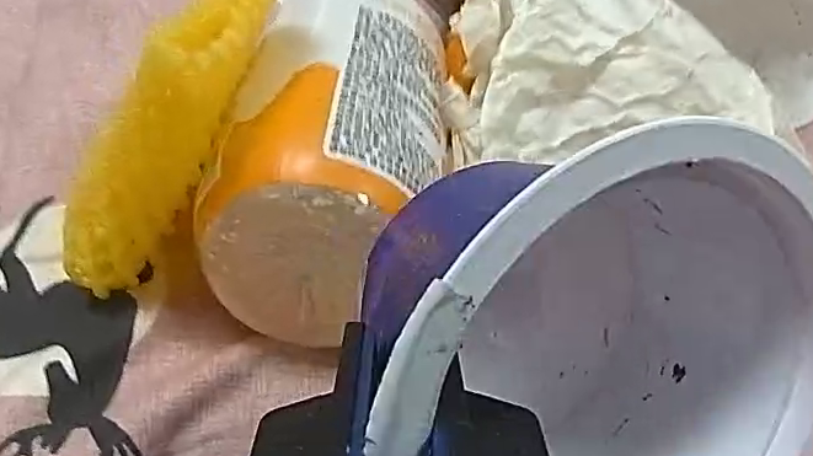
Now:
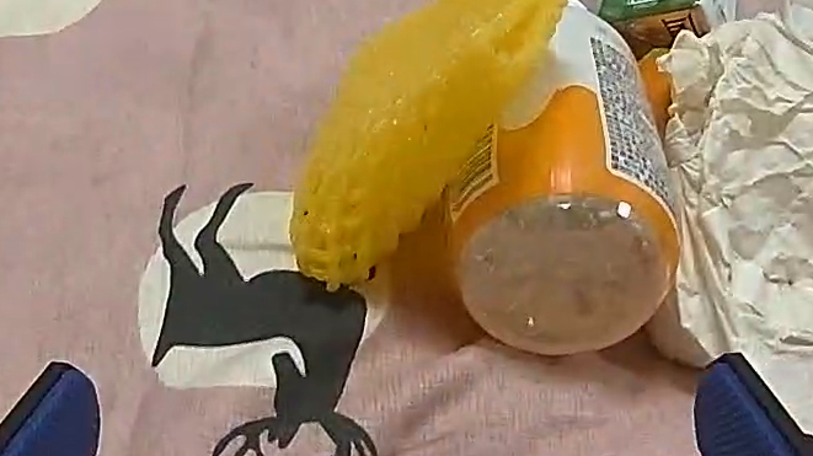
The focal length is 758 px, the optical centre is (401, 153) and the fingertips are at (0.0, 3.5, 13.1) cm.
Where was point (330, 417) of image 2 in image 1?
[97, 421]
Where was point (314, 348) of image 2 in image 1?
[90, 355]
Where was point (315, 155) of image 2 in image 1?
[79, 164]
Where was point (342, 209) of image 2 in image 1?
[90, 218]
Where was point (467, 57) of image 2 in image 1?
[158, 50]
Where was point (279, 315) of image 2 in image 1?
[68, 323]
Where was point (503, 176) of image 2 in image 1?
[225, 171]
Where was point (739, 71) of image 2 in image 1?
[534, 23]
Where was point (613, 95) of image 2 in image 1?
[362, 68]
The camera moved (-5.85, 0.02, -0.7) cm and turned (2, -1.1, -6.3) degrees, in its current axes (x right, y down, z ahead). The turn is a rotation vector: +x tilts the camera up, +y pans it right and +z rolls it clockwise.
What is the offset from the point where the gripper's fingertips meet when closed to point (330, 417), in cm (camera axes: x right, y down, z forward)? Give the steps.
Match in image 1: (97, 421)
Lens distortion: too large to triangulate
Depth by eye ~ 16.5 cm
Right of the camera ~ -1.6 cm
Down from the camera ~ 6.0 cm
From the fingertips = (right, down, depth) - fingertips = (-1.6, 6.0, 16.5) - (0.0, 3.5, 13.1) = (-1.6, 2.5, 3.4) cm
Would closing now pinch that exact spot? no
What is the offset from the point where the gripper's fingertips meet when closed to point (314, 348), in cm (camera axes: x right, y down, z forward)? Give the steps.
Match in image 1: (90, 355)
Lens distortion: too large to triangulate
Depth by eye ~ 17.8 cm
Right of the camera = (x - centre x) * depth / focal length = (314 - 401) * 17.8 / 758 = -2.0 cm
Down from the camera = (y - centre y) * depth / focal length = (348 - 153) * 17.8 / 758 = 4.6 cm
From the fingertips = (right, down, depth) - fingertips = (-2.0, 4.6, 17.8) - (0.0, 3.5, 13.1) = (-2.0, 1.1, 4.7) cm
Would closing now pinch that exact spot? no
